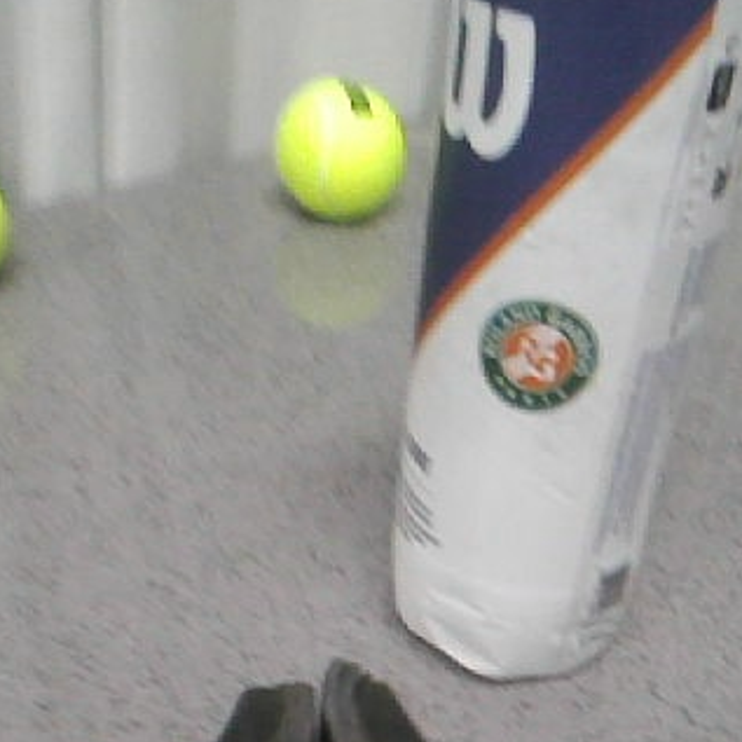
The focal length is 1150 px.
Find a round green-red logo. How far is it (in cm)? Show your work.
Pixel: (539, 347)
Opposite edges: (481, 355), (598, 355)
Span in the image = 598 − 481 = 117 px
True span ≈ 2.7 cm
Depth = focal length × true span ÷ span in the image = 1150 × 2.7 ÷ 117 = 26.5 cm
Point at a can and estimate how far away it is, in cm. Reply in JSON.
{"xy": [602, 101], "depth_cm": 23.4}
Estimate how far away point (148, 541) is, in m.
0.408
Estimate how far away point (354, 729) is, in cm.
10.0
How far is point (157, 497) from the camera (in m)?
0.431
